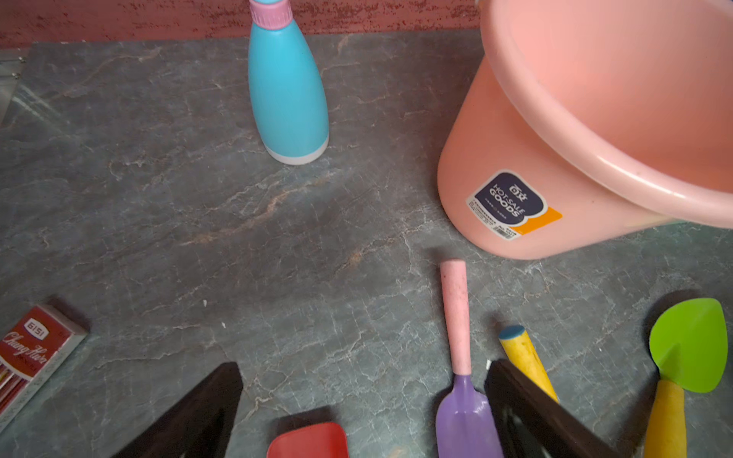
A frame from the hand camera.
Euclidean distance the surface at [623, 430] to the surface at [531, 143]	0.29 m.
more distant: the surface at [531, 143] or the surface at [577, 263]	The surface at [577, 263].
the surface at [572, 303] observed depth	0.29 m.
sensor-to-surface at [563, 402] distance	0.25 m.
